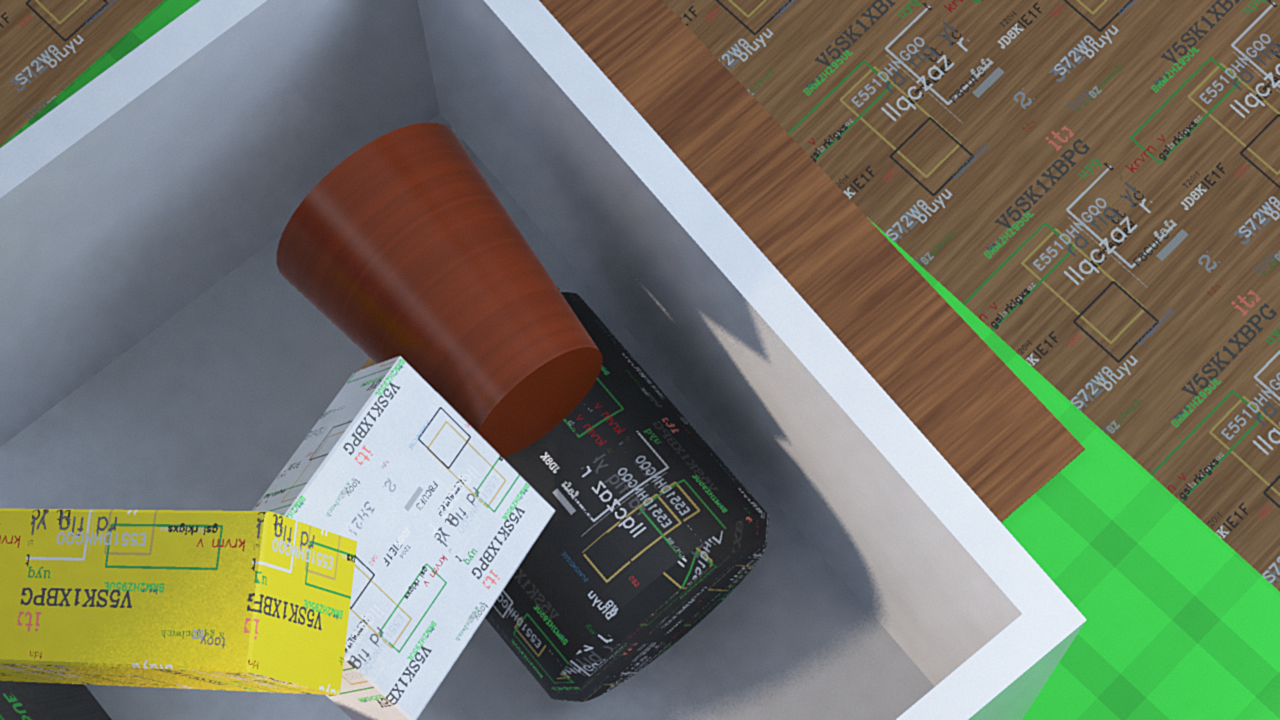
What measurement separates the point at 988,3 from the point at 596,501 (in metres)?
1.134

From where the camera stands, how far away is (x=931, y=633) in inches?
36.46

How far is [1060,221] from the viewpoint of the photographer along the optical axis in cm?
193.0

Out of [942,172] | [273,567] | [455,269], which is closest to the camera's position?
[273,567]

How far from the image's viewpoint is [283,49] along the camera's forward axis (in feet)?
2.960

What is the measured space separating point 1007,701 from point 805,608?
0.142 metres

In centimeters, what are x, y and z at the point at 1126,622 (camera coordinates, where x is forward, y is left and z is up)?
(98.6, -16.1, -8.7)

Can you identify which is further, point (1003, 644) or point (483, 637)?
point (483, 637)

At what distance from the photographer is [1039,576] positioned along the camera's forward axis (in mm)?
815

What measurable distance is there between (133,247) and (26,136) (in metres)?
0.095

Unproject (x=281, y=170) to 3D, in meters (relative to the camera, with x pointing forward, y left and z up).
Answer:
(0.978, 0.117, 0.062)

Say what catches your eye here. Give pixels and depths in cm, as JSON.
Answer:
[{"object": "box", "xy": [408, 531], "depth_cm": 83.9}]

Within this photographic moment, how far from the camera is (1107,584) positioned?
990 millimetres

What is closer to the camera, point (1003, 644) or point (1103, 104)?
point (1003, 644)

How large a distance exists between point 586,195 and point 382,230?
0.271ft

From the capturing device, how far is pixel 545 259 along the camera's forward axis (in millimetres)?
1019

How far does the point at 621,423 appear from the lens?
3.005ft

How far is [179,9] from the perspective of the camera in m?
1.053
